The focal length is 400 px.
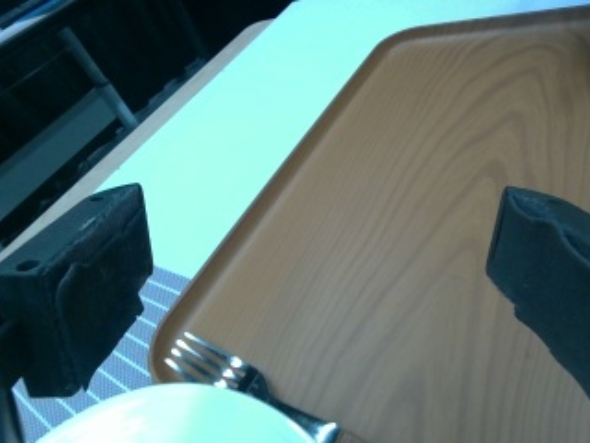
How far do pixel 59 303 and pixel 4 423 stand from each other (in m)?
0.023

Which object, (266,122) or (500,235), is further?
(266,122)

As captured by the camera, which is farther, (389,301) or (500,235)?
(389,301)

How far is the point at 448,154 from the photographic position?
0.259 m

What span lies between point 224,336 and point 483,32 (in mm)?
333

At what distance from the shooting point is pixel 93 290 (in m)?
0.075

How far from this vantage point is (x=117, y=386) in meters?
0.227

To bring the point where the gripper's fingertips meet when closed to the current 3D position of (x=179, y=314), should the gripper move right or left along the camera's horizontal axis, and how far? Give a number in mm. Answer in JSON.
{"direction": "left", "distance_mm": 78}

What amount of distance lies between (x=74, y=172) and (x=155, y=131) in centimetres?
146.9

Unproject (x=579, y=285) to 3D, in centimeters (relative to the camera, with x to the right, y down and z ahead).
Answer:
(5.1, 1.1, 7.2)

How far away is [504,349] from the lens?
0.544ft

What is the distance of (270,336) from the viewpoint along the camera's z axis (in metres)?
0.210

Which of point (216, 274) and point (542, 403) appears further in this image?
point (216, 274)

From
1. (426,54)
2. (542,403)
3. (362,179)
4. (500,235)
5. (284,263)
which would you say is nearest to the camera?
(500,235)

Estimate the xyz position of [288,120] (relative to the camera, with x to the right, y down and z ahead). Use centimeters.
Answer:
(-0.6, -9.4, 37.1)

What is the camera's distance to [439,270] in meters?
0.202

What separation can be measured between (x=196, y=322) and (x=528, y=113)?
0.811 feet

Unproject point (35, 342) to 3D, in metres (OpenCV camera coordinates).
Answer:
(-0.044, 0.020, 0.066)

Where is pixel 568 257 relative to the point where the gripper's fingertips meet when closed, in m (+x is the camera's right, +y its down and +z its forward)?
(0.041, 0.000, -0.039)

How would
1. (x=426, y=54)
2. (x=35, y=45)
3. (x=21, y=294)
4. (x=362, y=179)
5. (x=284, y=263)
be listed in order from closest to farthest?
(x=21, y=294) → (x=284, y=263) → (x=362, y=179) → (x=426, y=54) → (x=35, y=45)

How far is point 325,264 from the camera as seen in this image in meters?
0.231

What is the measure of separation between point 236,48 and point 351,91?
31.4cm

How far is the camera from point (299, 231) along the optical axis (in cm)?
25.8

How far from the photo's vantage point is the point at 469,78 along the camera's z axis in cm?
30.9

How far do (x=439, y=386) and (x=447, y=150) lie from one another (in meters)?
0.155

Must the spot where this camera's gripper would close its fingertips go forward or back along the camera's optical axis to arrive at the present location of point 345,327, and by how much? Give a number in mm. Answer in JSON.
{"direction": "forward", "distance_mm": 86}

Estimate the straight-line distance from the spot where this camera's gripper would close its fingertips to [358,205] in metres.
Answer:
0.147
